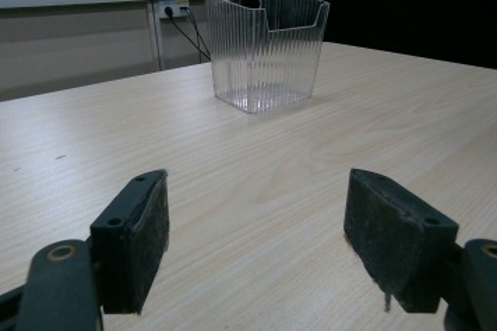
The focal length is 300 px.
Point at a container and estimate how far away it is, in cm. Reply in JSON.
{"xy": [267, 31], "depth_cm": 29.0}
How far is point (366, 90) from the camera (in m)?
0.401
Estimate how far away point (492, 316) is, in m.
0.048
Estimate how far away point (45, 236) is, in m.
0.179
